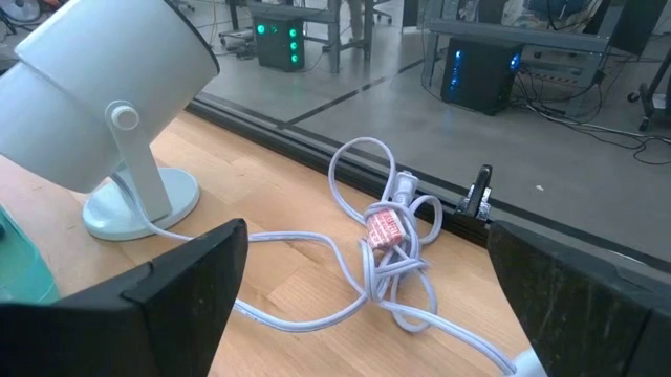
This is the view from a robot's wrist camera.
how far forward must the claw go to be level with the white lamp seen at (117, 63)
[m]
about 0.158 m
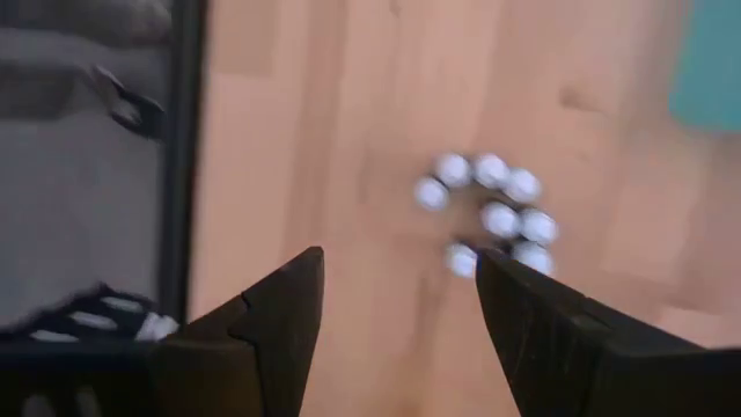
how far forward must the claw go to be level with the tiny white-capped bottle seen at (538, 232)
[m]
about 0.093 m
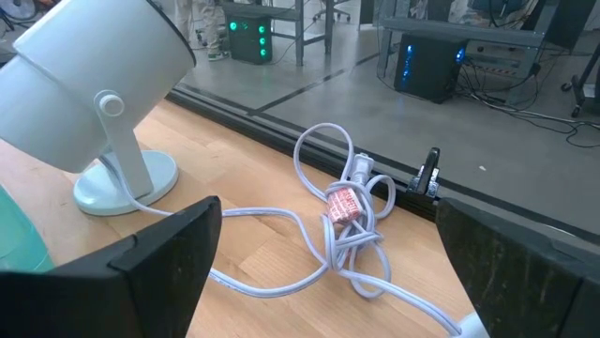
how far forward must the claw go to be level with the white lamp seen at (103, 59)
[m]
about 0.157 m
